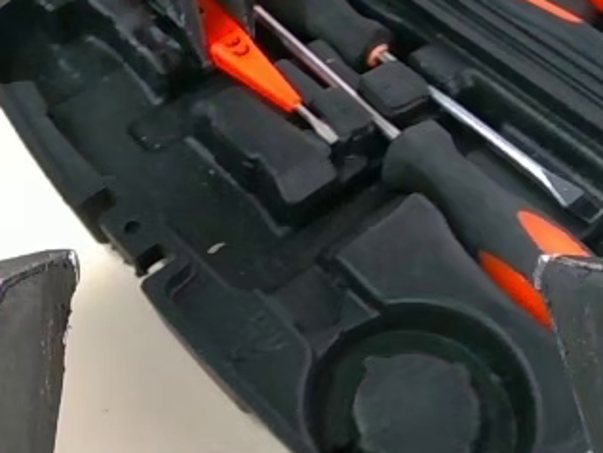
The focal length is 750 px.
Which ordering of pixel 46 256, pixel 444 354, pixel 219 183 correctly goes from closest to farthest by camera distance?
pixel 46 256, pixel 444 354, pixel 219 183

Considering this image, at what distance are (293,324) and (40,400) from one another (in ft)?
0.411

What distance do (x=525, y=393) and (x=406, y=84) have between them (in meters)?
0.110

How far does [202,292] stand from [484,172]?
0.321 feet

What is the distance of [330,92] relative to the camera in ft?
0.824

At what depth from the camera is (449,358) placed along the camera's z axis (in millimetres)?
202

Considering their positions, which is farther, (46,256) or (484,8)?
(484,8)

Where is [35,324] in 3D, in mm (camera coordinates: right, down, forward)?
(-30, 11, 83)

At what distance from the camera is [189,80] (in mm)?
272

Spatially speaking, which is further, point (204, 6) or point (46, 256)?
point (204, 6)

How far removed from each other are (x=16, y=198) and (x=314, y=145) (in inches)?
4.16

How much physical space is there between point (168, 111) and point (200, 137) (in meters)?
0.022

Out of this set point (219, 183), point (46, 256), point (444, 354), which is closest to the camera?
point (46, 256)

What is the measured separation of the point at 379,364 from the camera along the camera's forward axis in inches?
7.85

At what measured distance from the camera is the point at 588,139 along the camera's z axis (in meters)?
0.239

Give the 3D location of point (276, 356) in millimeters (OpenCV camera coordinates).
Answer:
(-7, 34, 197)

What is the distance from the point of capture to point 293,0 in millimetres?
279

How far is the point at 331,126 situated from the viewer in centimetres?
24.3

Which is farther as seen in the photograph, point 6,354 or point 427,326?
point 427,326

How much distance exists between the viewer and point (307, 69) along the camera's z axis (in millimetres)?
265

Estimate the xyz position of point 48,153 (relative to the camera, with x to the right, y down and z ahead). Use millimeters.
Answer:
(-79, -23, 232)

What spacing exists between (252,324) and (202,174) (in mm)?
68

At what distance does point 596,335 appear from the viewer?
8.9cm
